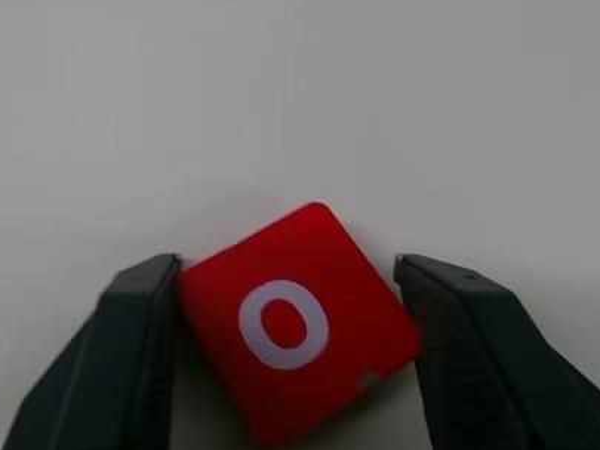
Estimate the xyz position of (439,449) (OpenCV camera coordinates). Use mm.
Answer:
(19, 31, 84)

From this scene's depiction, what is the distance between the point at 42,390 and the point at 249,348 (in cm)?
3.4

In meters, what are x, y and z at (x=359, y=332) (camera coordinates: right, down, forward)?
(0.009, 0.017, 0.092)

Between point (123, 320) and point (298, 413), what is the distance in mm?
31

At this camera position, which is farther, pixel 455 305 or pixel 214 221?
pixel 214 221

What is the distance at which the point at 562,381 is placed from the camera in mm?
69

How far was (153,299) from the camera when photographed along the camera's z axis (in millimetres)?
77

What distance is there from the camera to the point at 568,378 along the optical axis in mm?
70

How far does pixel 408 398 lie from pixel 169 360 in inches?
1.53

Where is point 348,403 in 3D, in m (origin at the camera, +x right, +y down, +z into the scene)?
(0.008, 0.028, 0.094)

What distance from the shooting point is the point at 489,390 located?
0.230 feet

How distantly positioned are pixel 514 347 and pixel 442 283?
1.6 cm

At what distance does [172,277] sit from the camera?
0.289 ft

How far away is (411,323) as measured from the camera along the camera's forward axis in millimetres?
93

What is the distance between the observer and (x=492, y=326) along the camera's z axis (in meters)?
0.07

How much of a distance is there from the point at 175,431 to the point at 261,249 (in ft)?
0.10

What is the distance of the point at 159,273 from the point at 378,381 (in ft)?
0.12

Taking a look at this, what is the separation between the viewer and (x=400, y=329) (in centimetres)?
9.3

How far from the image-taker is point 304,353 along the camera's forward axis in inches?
3.53
